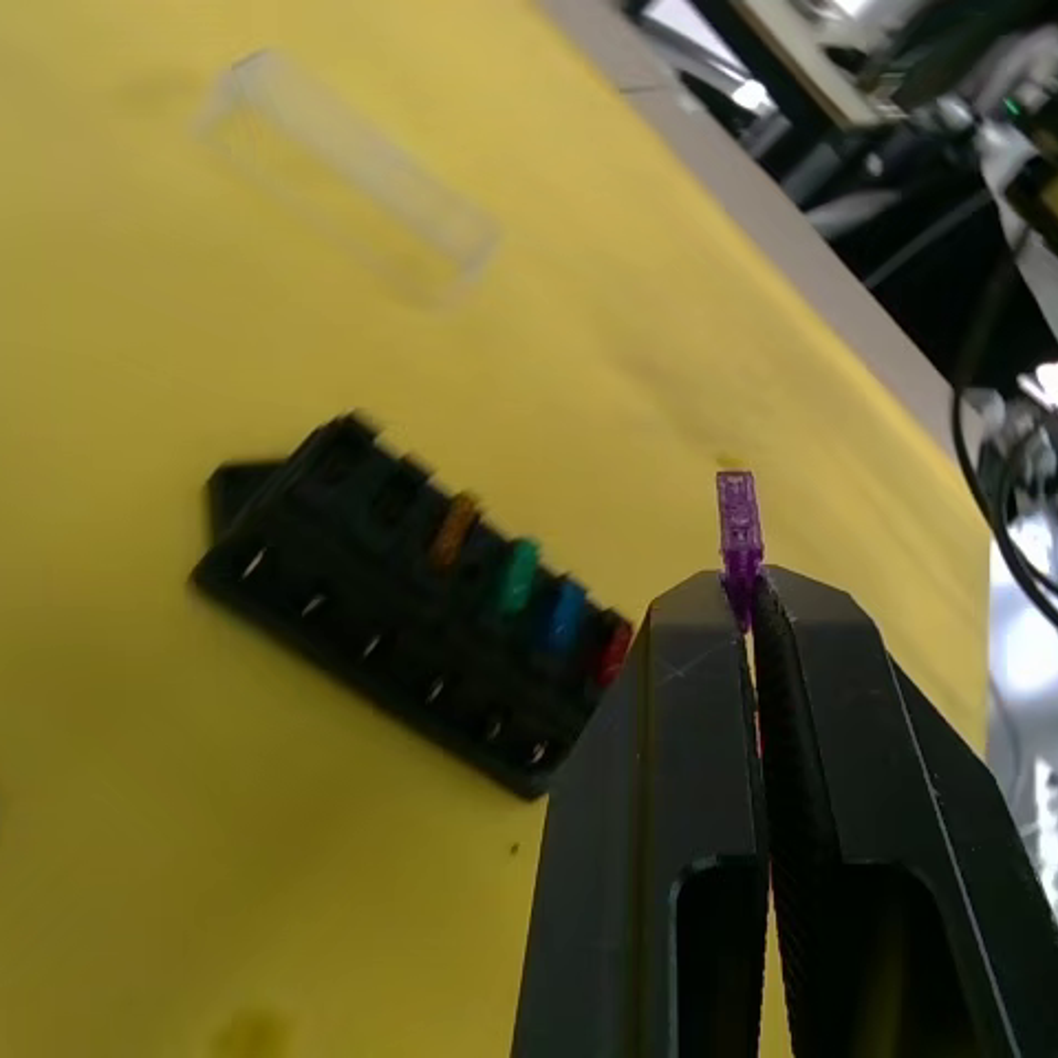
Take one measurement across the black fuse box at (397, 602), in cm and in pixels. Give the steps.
Real size ~ 4.9 cm
Opposite edges: (344, 682), (466, 501)
Size in pixels = sqrt((466 - 344)**2 + (682 - 501)**2) = 218 px
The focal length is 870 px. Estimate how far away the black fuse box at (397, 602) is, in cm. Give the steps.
Distance = focal length * real size / size in pixels = 870 * 4.9 / 218 = 19.6 cm
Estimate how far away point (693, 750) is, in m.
0.063
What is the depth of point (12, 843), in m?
0.141
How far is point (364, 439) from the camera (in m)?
0.201
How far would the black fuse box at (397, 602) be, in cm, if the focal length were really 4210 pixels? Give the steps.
Distance = focal length * real size / size in pixels = 4210 * 4.9 / 218 = 94.6 cm
